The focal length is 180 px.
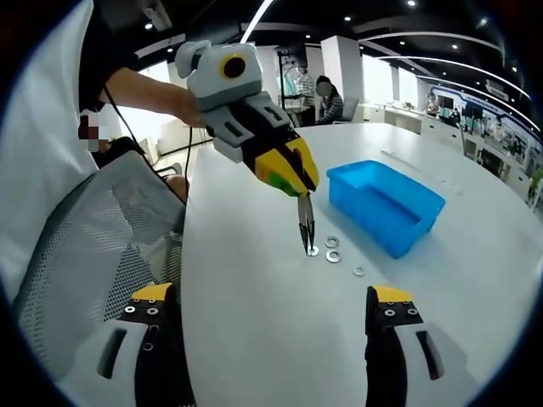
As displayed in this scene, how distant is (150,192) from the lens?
269 millimetres

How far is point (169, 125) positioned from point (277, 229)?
4.373 metres

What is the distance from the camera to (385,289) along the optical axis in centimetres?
8.8

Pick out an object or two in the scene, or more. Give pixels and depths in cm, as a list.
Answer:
- washers [333,257]: 19.3 cm
- tweezers [306,222]: 16.4 cm

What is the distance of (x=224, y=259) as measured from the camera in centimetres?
21.0

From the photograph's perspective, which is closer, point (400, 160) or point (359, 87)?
point (400, 160)

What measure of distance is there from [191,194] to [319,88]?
6.990 ft

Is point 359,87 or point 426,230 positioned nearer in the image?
point 426,230

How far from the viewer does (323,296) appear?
0.154 meters

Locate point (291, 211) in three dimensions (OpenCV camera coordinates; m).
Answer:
(0.030, 0.013, 0.277)

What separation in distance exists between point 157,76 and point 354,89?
454.9 cm

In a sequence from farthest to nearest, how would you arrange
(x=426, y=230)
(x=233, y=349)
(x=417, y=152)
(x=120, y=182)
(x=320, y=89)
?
(x=320, y=89)
(x=417, y=152)
(x=120, y=182)
(x=426, y=230)
(x=233, y=349)

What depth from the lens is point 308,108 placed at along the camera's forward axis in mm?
2140

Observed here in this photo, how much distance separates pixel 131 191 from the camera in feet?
0.748

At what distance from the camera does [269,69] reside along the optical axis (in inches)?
129.38

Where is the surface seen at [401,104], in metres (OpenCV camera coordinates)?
(3.665, -2.828, 3.515)

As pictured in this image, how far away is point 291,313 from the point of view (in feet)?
0.475

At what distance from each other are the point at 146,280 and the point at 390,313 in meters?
0.248
